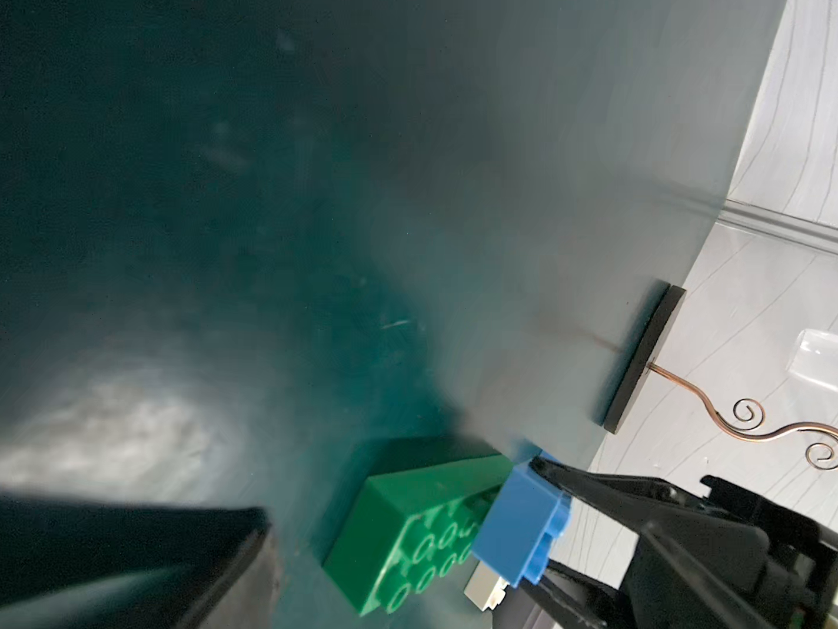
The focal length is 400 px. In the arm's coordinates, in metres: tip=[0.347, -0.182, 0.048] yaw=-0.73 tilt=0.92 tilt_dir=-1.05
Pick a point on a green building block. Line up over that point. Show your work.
Green building block: pixel (418, 512)
Going straight down, the gripper lands at: (355, 464)
Offset right in the picture ≈ 0.006 m
Offset up in the picture ≈ -0.015 m
Picture right, in the arm's axes = (cos(yaw), sin(yaw)) = (cos(-0.73), sin(-0.73)) = (0.745, -0.667)
Picture up, in the arm's axes = (-sin(yaw), cos(yaw)) = (0.667, 0.745)
Move = offset right × picture right + offset up × picture up = 0.006 × (0.745, -0.667) + (-0.015) × (0.667, 0.745) = (-0.006, -0.015) m
Target = tip + move = (0.347, -0.182) + (-0.006, -0.015) = (0.341, -0.197) m
Distance to move = √((-0.006)² + (-0.015)²) = 0.016 m
Lined up before moving (within 0.02 m)? 0.016 < 0.02, so yes
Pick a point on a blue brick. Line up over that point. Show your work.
Blue brick: pixel (528, 517)
Going straight down, the gripper lands at: (355, 464)
Offset right in the picture ≈ 0.036 m
Offset up in the picture ≈ -0.036 m
Picture right, in the arm's axes = (cos(yaw), sin(yaw)) = (cos(-0.73), sin(-0.73)) = (0.745, -0.667)
Picture up, in the arm's axes = (-sin(yaw), cos(yaw)) = (0.667, 0.745)
Move = offset right × picture right + offset up × picture up = 0.036 × (0.745, -0.667) + (-0.036) × (0.667, 0.745) = (0.003, -0.051) m
Target = tip + move = (0.347, -0.182) + (0.003, -0.051) = (0.350, -0.233) m
Distance to move = √(0.003² + (-0.051)²) = 0.051 m
Lined up before moving (within 0.02 m)? 0.051 ≥ 0.02, so no
